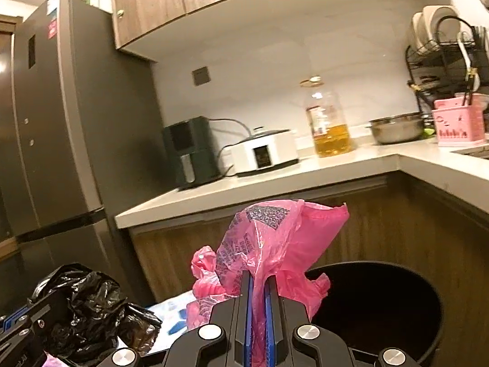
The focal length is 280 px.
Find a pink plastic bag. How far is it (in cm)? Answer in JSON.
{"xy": [279, 238], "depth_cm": 12.9}
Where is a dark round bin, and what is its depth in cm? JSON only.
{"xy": [378, 305], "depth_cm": 34.2}
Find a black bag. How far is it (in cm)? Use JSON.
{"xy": [103, 315], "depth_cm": 16.3}
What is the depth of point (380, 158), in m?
0.710
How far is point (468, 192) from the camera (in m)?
0.327
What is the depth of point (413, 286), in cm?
28.4
